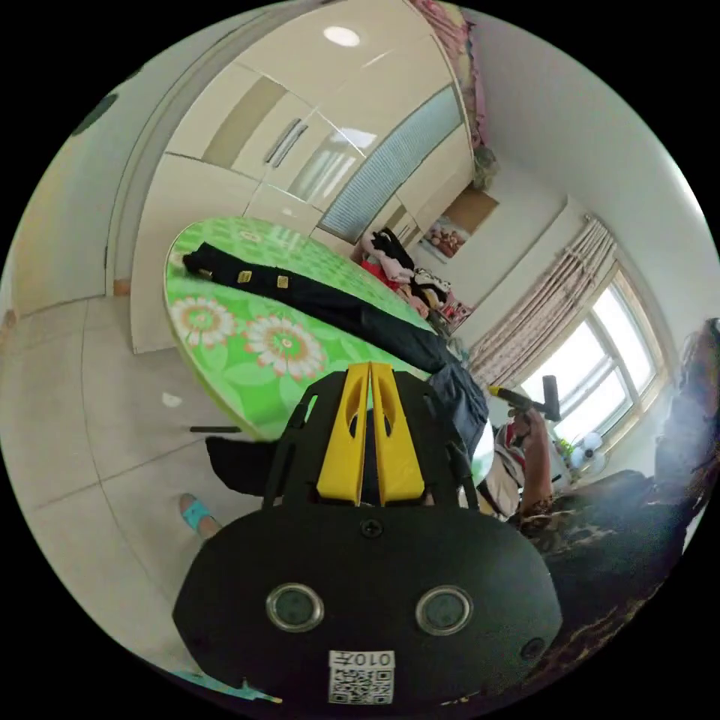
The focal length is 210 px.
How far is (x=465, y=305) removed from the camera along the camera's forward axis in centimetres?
208.9

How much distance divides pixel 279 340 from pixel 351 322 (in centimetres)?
15.9

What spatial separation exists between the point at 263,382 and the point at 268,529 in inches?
6.18

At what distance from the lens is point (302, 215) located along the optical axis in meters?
0.854

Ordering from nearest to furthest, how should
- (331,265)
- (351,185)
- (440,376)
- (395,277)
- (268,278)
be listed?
(268,278), (440,376), (331,265), (351,185), (395,277)

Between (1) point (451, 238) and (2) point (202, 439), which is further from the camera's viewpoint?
(1) point (451, 238)

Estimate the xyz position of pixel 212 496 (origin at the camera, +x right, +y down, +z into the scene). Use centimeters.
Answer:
(-54.4, 47.1, 56.5)

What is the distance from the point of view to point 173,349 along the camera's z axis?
820 mm

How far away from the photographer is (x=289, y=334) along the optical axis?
0.843 ft

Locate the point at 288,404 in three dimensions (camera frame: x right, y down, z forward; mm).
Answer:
(-68, 34, 186)

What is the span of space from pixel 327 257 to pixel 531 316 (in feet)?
6.484

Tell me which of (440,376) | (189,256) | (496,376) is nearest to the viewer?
(189,256)

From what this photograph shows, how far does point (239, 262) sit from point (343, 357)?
0.215 m

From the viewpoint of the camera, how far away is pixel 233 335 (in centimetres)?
19.5

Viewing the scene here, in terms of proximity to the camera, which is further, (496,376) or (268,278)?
(496,376)

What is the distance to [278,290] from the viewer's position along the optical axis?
29.3 centimetres

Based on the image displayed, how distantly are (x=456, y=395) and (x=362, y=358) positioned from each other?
0.262m

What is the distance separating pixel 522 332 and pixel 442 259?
46.34 inches

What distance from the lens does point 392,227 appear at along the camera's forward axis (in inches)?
57.18

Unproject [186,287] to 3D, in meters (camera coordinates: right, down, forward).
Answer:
(-0.209, -0.095, 0.188)

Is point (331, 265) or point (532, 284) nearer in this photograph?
point (331, 265)

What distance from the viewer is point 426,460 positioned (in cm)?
7.0

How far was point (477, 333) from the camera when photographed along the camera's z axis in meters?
2.053
